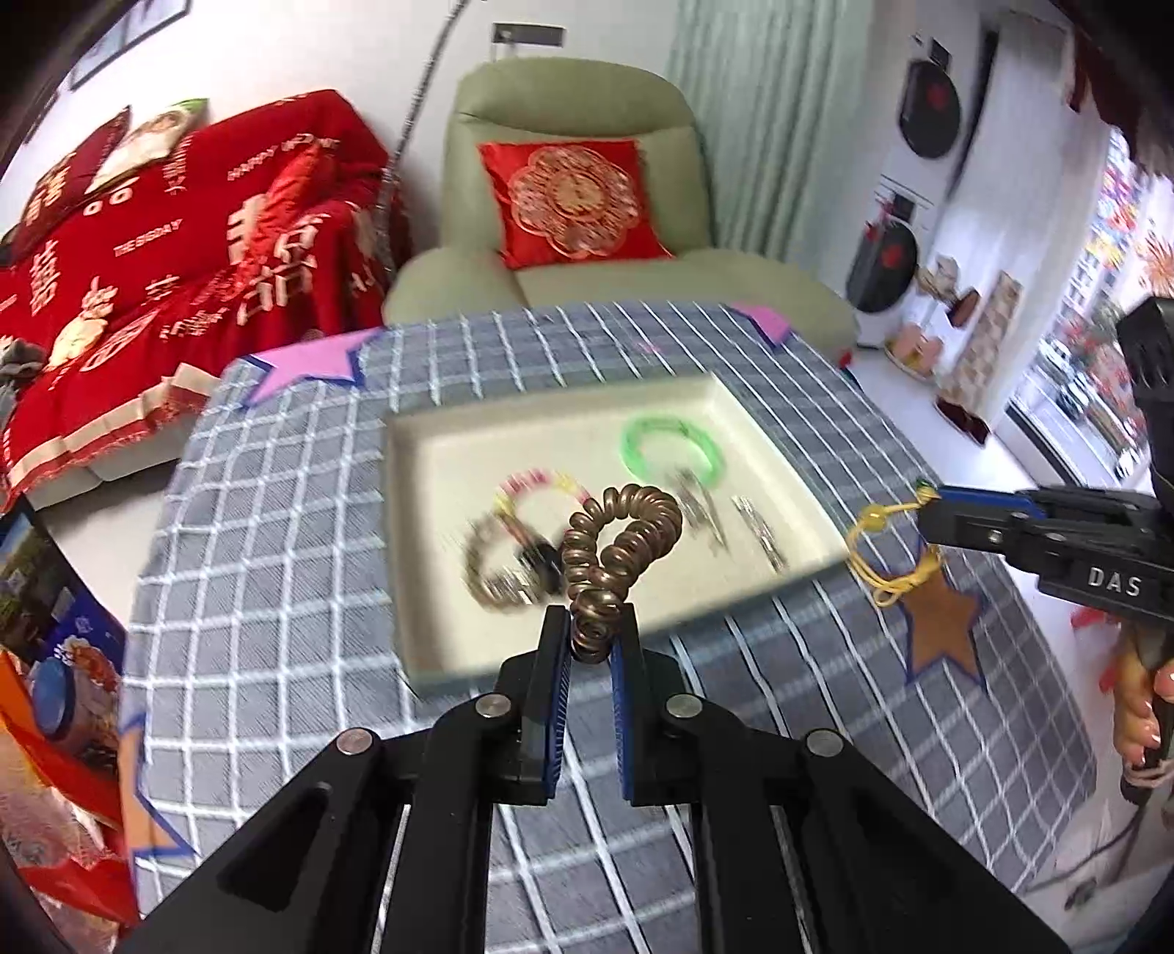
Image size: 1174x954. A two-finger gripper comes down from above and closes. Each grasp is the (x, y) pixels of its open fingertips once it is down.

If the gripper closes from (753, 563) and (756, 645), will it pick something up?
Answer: Yes

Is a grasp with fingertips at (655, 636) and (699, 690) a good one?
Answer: No

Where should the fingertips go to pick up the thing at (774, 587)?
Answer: [[740, 586], [760, 621]]

